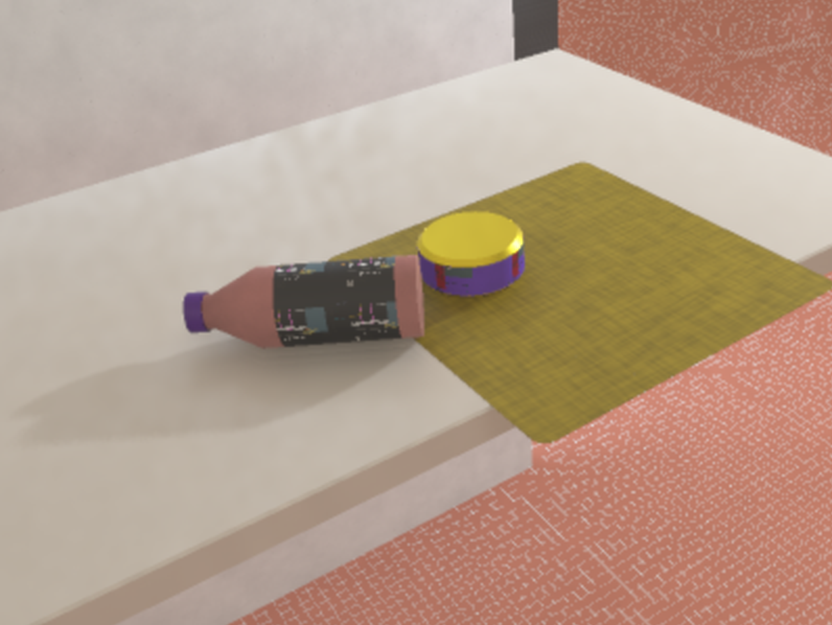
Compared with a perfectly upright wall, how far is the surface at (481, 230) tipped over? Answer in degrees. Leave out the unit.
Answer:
90
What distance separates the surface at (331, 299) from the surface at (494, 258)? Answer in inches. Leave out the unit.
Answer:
5.3
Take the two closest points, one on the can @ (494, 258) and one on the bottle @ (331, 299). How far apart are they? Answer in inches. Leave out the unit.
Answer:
0.7
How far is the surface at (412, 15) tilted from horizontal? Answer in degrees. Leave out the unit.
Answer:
90
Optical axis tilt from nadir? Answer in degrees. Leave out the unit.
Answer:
56
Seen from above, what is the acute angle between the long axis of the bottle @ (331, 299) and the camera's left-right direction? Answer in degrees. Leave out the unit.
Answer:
1
